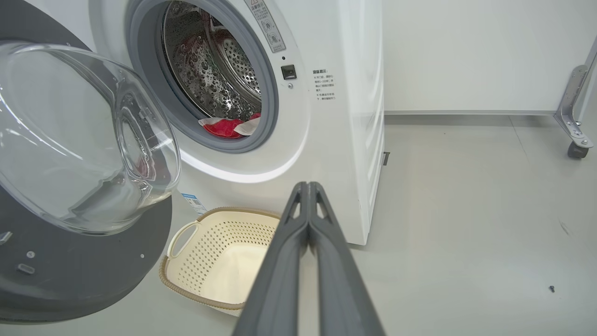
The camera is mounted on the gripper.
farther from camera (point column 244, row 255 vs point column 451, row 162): Point column 451, row 162.
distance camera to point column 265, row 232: 24.3 inches.
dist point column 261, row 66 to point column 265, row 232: 16.4 inches.
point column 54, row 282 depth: 8.5 inches.
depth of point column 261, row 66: 15.0 inches.
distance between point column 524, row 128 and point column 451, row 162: 13.5 inches.
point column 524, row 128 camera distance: 32.8 inches.
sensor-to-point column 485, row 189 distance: 26.1 inches.
